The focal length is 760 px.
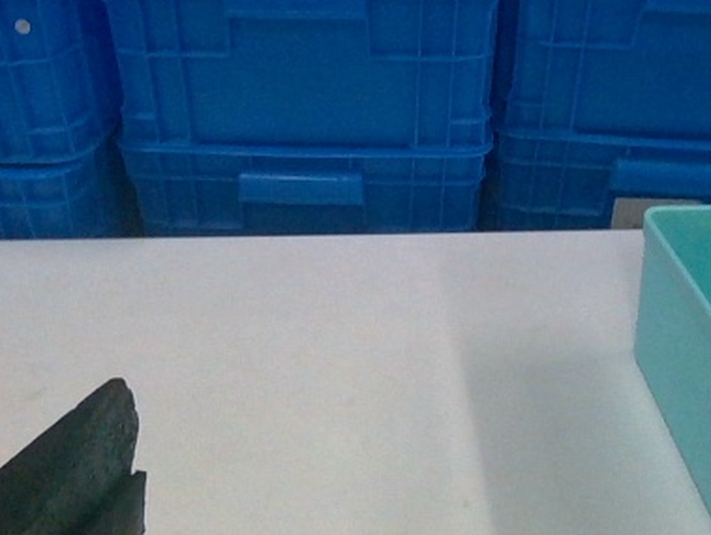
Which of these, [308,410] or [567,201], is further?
[567,201]

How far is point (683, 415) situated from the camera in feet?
1.291

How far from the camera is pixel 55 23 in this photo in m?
0.541

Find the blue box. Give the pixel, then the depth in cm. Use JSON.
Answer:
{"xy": [672, 312], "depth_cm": 39.2}

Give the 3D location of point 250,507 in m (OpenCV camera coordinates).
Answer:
(-0.052, 0.119, 0.388)

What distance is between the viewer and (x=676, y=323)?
15.38 inches

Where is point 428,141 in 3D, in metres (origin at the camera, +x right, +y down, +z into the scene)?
(0.060, -0.102, 0.610)

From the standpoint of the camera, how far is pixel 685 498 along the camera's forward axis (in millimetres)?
382

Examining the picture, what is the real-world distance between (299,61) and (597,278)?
10.83 inches

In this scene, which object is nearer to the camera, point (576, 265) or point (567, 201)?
point (576, 265)

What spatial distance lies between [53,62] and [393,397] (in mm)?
342

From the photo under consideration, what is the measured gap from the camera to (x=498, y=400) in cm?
44.3

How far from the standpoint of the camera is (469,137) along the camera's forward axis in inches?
23.95

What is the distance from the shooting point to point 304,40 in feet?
1.852

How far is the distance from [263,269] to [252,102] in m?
0.137

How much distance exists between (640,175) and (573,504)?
346 mm

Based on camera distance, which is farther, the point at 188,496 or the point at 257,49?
the point at 257,49

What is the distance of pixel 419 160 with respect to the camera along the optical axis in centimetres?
61.5
